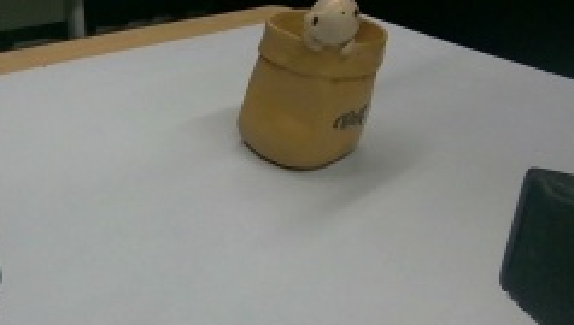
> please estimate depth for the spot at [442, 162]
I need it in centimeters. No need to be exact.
From the viewpoint of this photo, the spot at [442, 162] is 37 cm away.
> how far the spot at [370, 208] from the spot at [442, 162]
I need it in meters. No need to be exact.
The spot at [442, 162] lies at a distance from the spot at [370, 208] of about 0.09 m.
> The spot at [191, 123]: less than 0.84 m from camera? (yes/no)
yes
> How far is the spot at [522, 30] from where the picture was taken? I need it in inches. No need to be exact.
Seen from the camera, the spot at [522, 30] lies at a depth of 33 in.
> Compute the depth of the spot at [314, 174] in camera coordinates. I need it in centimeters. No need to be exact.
Along the camera's viewing axis, the spot at [314, 174] is 33 cm out.
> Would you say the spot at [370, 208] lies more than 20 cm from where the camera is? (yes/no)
yes
